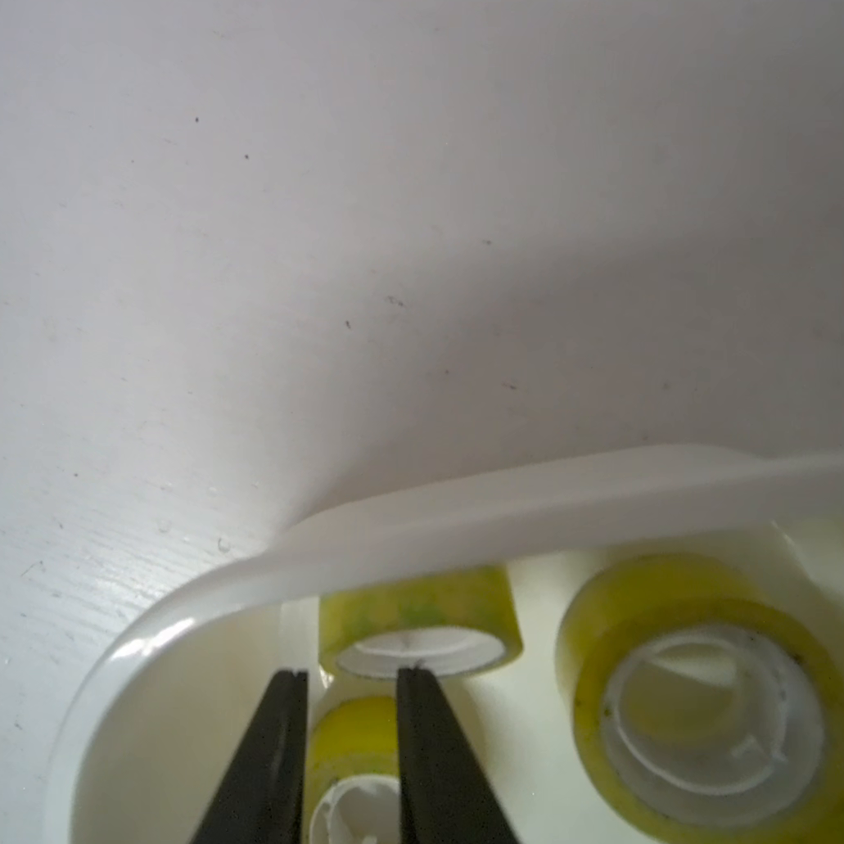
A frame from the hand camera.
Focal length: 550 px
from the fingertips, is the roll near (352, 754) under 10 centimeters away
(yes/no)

Yes.

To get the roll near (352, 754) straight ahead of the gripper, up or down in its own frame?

Down.

